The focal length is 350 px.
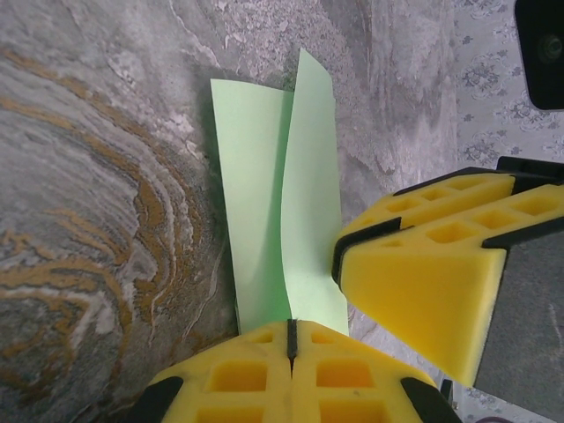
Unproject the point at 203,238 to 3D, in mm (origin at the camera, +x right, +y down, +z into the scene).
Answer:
(-20, 6, 83)

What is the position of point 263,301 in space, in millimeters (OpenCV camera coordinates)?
(-6, 25, 97)

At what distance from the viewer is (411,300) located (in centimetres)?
8.6

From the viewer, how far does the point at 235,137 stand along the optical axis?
89mm

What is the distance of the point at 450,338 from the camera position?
0.266 ft

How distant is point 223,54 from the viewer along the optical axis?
8.8 cm

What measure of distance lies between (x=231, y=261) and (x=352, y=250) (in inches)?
1.31

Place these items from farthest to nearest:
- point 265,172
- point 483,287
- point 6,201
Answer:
point 265,172 > point 483,287 > point 6,201

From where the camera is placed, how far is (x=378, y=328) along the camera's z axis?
0.202 meters

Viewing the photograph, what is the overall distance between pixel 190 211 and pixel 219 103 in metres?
0.027

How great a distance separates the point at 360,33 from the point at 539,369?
0.157 metres

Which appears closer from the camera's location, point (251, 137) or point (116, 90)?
point (116, 90)

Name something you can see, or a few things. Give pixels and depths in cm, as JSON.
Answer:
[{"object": "sheet", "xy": [264, 194], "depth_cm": 9.8}]

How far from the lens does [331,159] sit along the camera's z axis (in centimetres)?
12.3

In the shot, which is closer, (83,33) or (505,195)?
(83,33)

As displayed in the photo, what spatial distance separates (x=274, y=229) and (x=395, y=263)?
0.113 feet

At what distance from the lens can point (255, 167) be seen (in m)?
0.095

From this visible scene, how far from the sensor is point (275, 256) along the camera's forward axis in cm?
10.0
